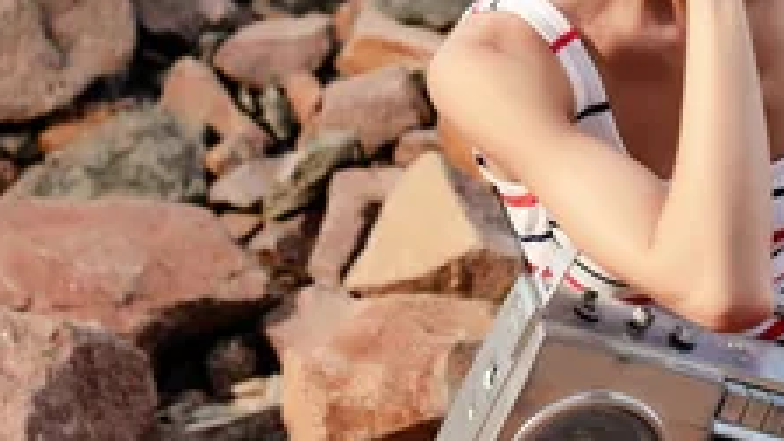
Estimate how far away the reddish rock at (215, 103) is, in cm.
498.4
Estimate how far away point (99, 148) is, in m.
4.84
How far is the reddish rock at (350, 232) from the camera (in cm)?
453.9
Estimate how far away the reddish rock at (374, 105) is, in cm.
480.1
